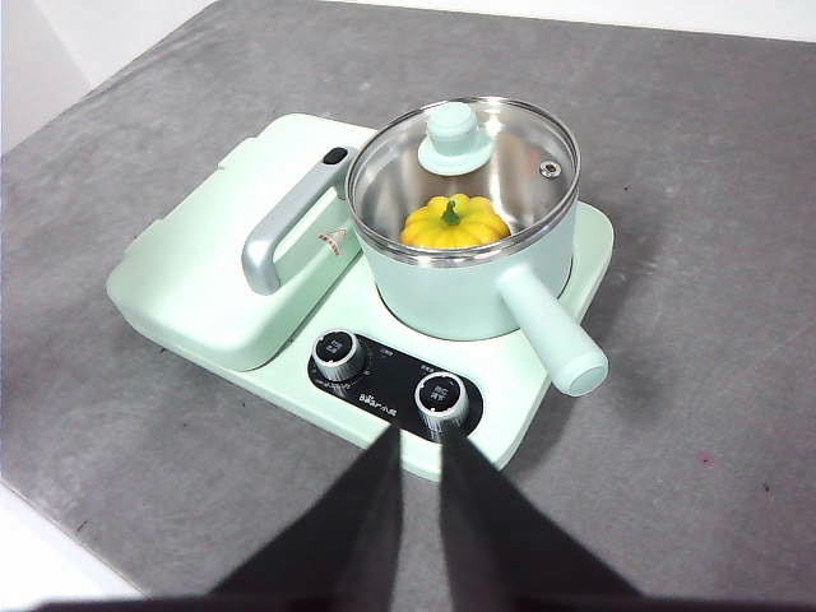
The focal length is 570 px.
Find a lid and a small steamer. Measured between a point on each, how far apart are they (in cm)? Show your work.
Lid: pixel (466, 160), depth ~ 35.0 cm
Small steamer: pixel (472, 300), depth ~ 36.6 cm
Gap in the image plane ~ 8.6 cm
Depth gap = 36.6 - 35.0 = 1.6 cm
Distance = sqrt(gap in the image plane**2 + depth gap**2) = sqrt(8.6**2 + 1.6**2) = 8.7 cm
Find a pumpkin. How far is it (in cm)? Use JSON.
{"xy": [455, 225], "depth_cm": 39.5}
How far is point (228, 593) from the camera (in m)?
0.07
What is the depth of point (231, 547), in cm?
40.1
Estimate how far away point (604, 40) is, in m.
0.71
